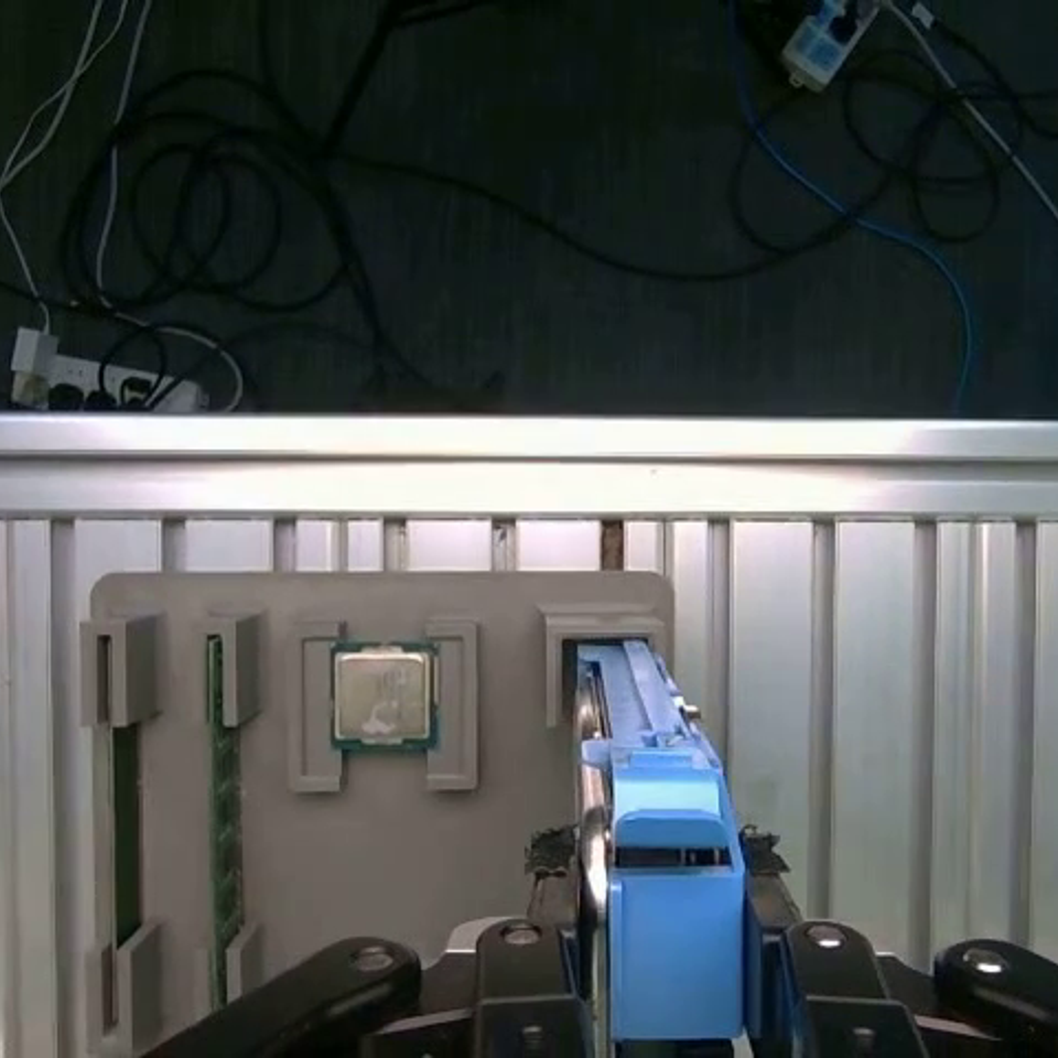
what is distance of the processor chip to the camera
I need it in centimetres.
Looks like 29.9cm.
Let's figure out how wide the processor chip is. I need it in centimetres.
Approximately 3.4cm.
